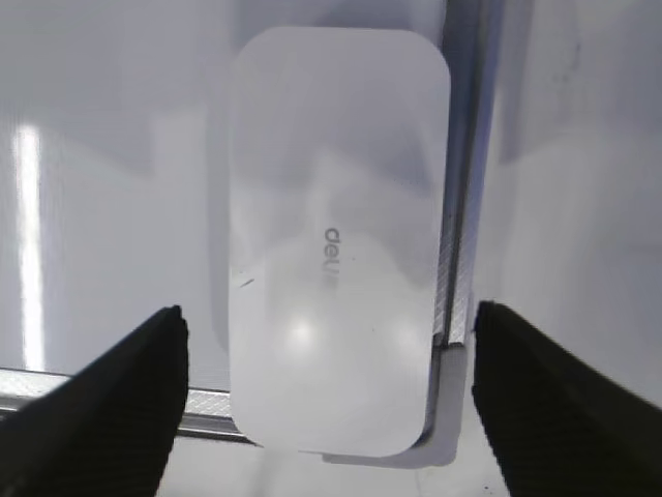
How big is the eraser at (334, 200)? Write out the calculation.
Real size ~ 12.7 cm
Opposite edges: (323, 451), (343, 29)
Size in the image = sqrt((343 - 323)**2 + (451 - 29)**2) = 422 px
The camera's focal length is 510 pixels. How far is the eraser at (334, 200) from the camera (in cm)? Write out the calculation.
Distance = focal length * real size / size in the image = 510 * 12.7 / 422 = 15.3 cm
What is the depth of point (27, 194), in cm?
18.1
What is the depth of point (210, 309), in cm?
18.6
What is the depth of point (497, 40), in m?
0.167
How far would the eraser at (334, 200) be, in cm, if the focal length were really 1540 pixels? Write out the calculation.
Distance = focal length * real size / size in the image = 1540 * 12.7 / 422 = 46.3 cm
